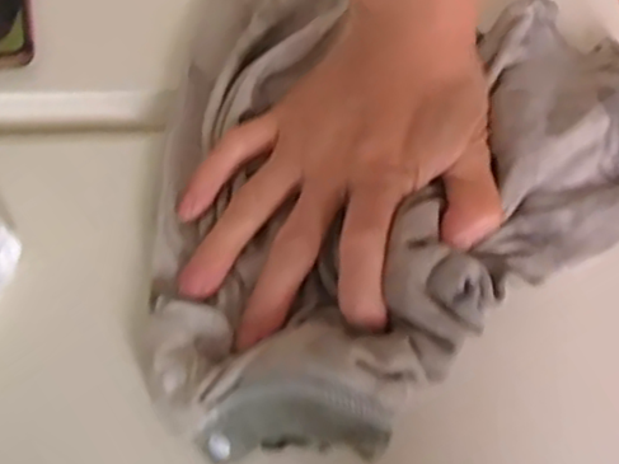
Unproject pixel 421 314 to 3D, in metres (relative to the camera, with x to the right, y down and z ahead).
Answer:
(0.040, 0.030, 0.298)

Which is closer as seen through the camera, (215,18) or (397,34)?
(397,34)

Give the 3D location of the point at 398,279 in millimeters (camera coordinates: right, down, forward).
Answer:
(32, 17, 298)

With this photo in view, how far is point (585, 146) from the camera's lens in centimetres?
34.8

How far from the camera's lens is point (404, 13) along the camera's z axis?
32.6 cm

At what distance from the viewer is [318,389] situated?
0.278 m

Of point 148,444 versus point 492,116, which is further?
point 148,444

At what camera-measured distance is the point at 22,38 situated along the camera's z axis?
367 mm

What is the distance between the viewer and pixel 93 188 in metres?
0.355

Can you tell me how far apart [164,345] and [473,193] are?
0.436 ft

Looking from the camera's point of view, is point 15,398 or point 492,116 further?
point 15,398

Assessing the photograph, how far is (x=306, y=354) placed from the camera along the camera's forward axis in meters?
0.286

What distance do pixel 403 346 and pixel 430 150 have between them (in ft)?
0.265

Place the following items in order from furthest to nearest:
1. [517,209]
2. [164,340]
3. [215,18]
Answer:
1. [215,18]
2. [517,209]
3. [164,340]

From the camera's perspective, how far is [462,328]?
297 millimetres

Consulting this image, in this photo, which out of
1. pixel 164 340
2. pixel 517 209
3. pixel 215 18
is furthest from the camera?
pixel 215 18

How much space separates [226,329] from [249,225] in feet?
0.140

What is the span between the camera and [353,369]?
282mm

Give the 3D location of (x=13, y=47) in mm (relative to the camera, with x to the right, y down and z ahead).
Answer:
(-133, -83, 364)

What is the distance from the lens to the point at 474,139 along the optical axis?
0.334m

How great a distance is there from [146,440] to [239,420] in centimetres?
14.1

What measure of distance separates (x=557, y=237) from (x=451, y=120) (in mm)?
64

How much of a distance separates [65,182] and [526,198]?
19.6cm
